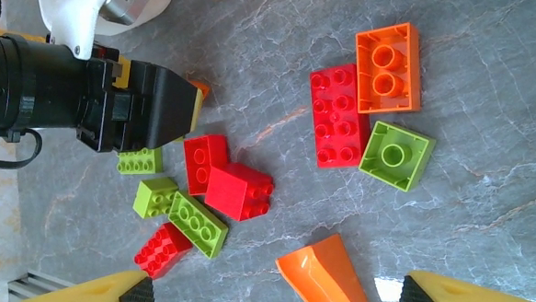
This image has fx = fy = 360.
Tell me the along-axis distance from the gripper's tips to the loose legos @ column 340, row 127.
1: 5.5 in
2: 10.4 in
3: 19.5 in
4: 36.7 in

1

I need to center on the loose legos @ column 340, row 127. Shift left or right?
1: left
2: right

2

